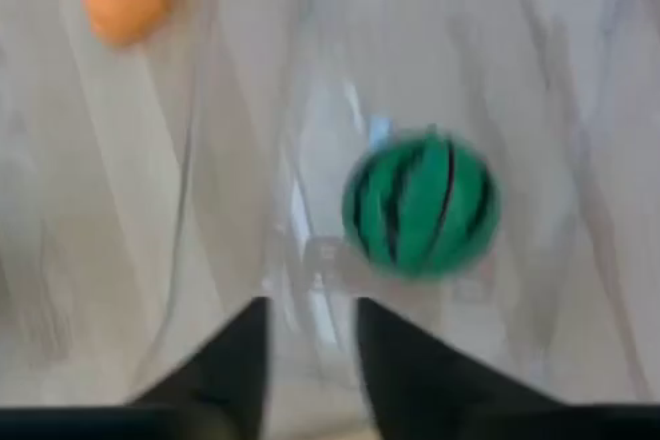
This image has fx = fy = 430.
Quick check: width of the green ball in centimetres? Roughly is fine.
6 centimeters
